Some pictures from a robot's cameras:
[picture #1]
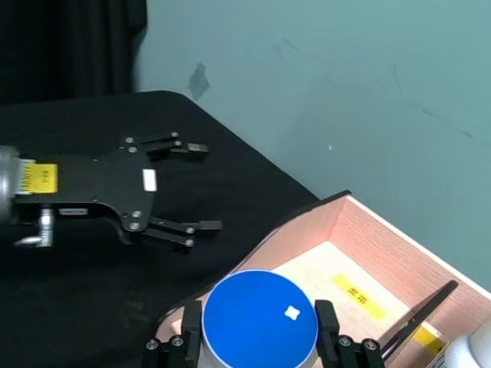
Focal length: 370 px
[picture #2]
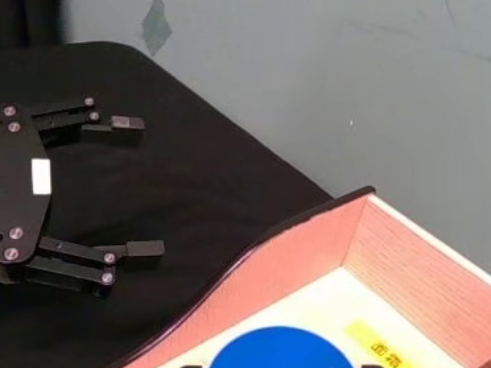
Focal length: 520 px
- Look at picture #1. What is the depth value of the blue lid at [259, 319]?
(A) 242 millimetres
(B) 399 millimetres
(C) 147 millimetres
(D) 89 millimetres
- (C) 147 millimetres
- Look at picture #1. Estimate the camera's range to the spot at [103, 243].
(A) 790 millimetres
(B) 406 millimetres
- (B) 406 millimetres
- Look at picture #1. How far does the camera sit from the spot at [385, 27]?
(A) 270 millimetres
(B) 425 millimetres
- (B) 425 millimetres
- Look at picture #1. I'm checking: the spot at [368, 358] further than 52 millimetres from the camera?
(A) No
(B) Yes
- (B) Yes
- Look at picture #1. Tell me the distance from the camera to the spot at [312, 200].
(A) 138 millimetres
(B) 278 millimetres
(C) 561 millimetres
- (C) 561 millimetres
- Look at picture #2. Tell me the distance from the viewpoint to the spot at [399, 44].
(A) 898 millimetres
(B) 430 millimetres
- (B) 430 millimetres
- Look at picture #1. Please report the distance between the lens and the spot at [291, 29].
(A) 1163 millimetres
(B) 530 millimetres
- (B) 530 millimetres
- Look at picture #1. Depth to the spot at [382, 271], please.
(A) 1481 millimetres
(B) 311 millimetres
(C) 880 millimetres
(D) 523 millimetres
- (B) 311 millimetres
